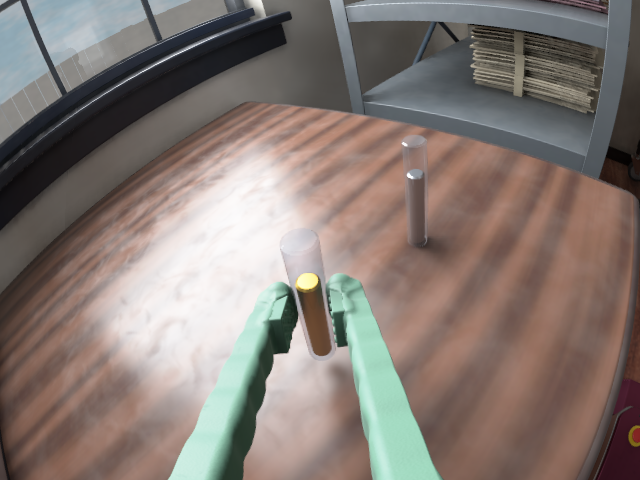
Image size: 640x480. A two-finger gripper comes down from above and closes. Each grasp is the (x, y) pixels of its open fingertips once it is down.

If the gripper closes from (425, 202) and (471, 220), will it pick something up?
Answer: No

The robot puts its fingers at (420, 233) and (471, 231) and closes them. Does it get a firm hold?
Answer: No

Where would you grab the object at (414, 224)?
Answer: [[394, 204], [441, 203]]

